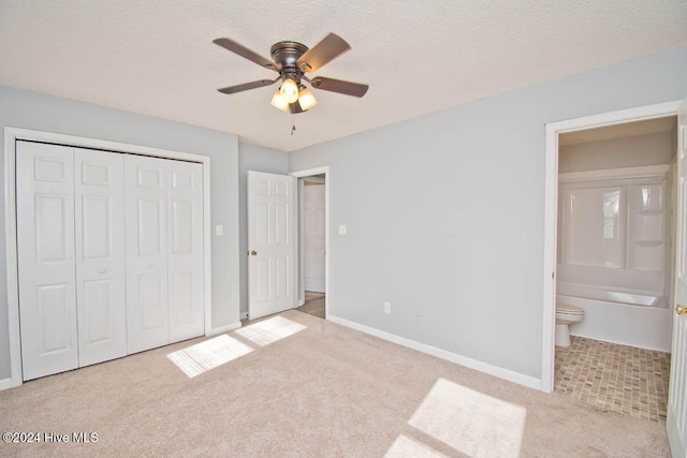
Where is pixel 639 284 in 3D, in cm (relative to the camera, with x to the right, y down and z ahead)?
(368, 69, 372)

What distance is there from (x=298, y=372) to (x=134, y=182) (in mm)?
2413

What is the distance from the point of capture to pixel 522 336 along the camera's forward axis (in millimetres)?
2453

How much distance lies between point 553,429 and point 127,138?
416 cm

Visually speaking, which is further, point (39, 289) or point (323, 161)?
point (323, 161)

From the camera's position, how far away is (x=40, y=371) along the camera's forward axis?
2.50 m

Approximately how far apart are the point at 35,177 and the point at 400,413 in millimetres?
3410

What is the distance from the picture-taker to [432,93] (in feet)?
8.26

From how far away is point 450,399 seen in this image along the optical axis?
7.26ft

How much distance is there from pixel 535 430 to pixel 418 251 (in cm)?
165

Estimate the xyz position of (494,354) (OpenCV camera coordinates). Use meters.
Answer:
(1.31, 1.09, 2.60)

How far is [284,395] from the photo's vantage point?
228 centimetres

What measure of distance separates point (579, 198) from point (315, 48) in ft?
14.2

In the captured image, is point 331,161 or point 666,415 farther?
point 331,161

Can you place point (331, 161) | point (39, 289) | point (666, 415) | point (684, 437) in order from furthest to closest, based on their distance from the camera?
point (331, 161)
point (39, 289)
point (666, 415)
point (684, 437)

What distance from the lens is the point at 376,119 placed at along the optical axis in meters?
3.15

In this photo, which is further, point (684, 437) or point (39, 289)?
point (39, 289)

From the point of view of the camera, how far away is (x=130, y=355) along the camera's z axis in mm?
2938

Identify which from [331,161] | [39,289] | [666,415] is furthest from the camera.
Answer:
[331,161]

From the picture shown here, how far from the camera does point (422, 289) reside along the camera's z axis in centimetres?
306

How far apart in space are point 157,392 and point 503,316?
287cm

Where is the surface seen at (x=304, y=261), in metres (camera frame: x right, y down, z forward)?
(-0.69, 0.57, 5.25)

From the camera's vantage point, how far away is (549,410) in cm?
208
